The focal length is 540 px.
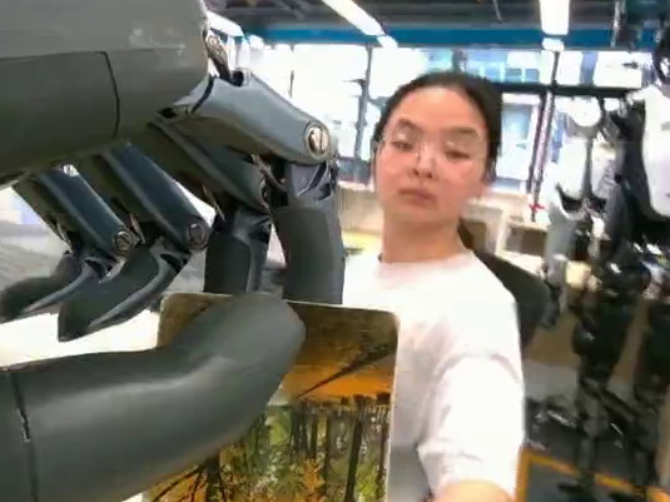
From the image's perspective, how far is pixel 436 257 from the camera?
2.466ft

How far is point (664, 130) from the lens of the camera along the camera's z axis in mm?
1575

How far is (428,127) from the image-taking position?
0.680 m

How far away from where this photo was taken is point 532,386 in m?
2.536

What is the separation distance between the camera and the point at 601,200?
1.784 m

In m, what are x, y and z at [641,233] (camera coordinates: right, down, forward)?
(0.924, -0.053, 1.702)

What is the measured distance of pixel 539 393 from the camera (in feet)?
8.300

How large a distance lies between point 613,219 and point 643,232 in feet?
0.292

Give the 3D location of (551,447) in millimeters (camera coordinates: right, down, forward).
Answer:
(860, 788, 2214)

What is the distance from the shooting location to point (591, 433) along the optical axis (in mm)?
1810

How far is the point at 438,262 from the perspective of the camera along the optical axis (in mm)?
747

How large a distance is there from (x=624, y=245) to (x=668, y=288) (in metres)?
0.169

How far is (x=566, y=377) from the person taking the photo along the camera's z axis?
2511 millimetres

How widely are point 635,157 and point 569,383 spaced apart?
4.073 ft

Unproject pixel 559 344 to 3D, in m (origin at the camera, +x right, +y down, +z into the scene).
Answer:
(0.996, 0.421, 2.489)
